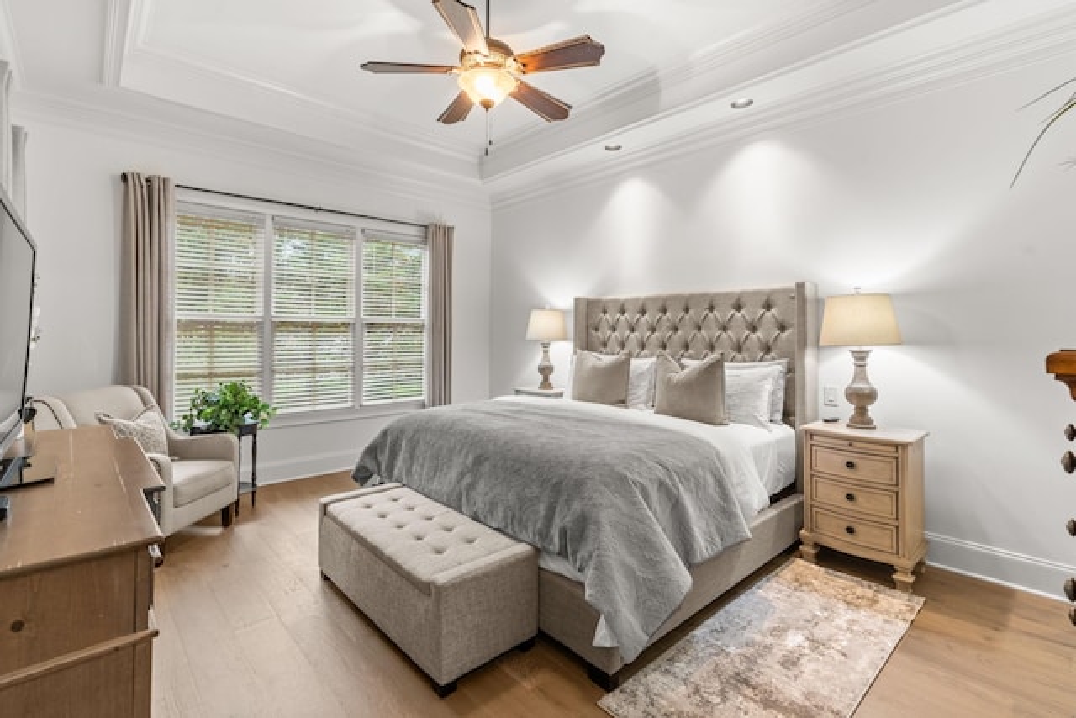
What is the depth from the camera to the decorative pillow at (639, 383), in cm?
388.2
